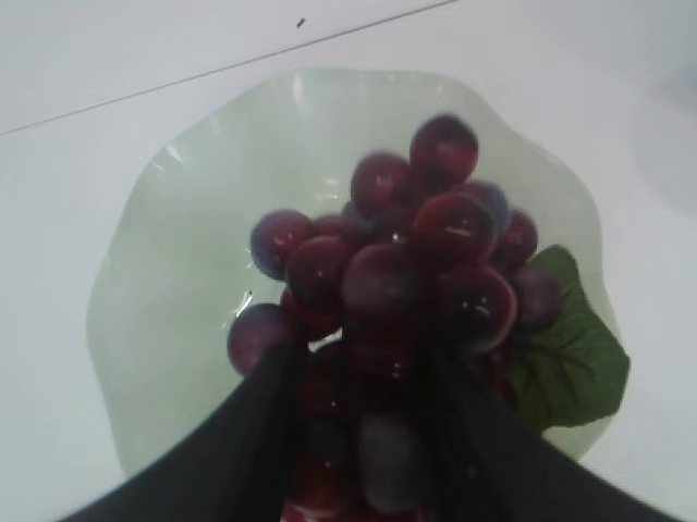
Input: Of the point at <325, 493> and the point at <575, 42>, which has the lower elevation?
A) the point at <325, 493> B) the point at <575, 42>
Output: B
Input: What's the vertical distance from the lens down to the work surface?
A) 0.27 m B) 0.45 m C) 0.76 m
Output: A
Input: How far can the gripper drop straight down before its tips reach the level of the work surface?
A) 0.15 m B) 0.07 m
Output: A
